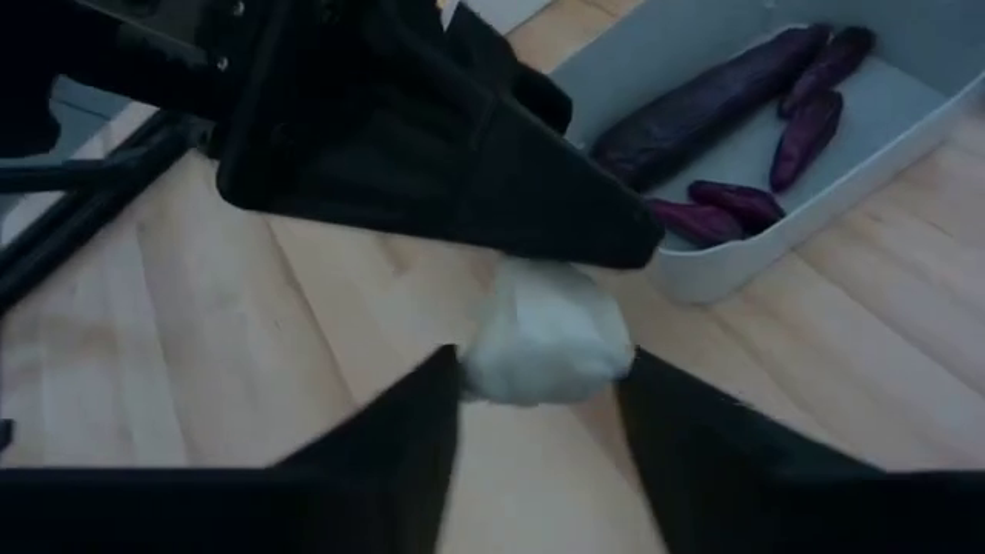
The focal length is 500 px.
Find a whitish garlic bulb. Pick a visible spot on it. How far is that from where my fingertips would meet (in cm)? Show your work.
Where the fingertips would meet: at (546, 366), depth ≈ 10.9 cm
Whitish garlic bulb: at (550, 353), depth ≈ 9.1 cm
Ahead = object depth − fingertip depth = 9.1 − 10.9 = -1.8 cm
Right of the fingertips ≈ -0.1 cm
Down from the fingertips ≈ -0.5 cm
Distance = √(ahead² + right² + down²) = √((-1.8)² + (-0.1)² + (-0.5)²) = 1.9 cm
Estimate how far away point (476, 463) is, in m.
0.285
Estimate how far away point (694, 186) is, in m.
0.286
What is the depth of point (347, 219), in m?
0.102
